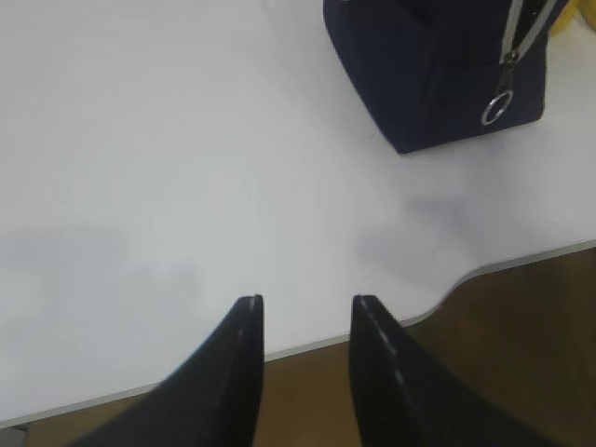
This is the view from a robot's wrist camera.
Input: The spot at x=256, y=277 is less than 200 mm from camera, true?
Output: No
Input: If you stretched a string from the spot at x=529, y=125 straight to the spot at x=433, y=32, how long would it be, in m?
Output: 0.141 m or so.
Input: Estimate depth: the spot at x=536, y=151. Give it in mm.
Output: I'd estimate 377 mm.
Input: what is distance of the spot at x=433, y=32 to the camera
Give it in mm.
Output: 315 mm, roughly.
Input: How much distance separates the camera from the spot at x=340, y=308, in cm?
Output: I'd estimate 30.7 cm.
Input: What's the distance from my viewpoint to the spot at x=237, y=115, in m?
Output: Depth: 0.414 m.
